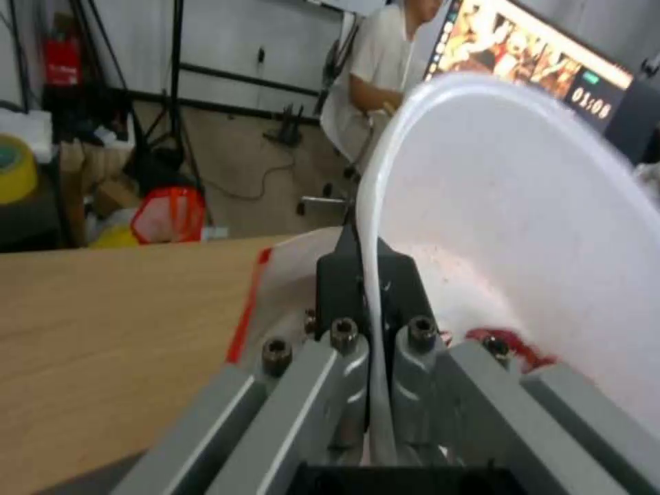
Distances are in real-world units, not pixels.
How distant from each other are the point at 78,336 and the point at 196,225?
42.10 inches

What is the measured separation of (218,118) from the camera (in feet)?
8.650

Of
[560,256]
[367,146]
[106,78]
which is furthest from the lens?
[106,78]

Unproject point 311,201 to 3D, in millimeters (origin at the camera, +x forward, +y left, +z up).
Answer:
(2239, 123, 239)

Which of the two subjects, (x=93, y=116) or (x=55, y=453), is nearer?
(x=55, y=453)

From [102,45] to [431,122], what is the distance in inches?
106.20

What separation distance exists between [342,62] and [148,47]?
4.674ft

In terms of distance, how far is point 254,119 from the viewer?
2.867 m

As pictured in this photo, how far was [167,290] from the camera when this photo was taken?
1.654ft

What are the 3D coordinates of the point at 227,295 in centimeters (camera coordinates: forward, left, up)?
(53.9, 16.5, -5.7)

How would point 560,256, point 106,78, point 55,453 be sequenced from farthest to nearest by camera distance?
point 106,78 → point 55,453 → point 560,256

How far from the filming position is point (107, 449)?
1.150 ft

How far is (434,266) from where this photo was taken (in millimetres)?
231

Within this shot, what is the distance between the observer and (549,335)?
0.228m

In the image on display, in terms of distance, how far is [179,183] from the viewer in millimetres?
1707

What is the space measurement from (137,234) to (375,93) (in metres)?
1.168

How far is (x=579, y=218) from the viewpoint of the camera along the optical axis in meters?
0.211

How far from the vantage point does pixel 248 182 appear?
2.247m

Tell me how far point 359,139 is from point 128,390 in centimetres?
158.6

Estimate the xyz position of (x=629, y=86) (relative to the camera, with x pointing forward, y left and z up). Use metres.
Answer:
(1.021, -0.929, 0.377)

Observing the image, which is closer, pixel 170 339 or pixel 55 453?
pixel 55 453

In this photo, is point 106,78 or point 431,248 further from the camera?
point 106,78

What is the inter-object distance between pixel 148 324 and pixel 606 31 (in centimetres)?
424.1
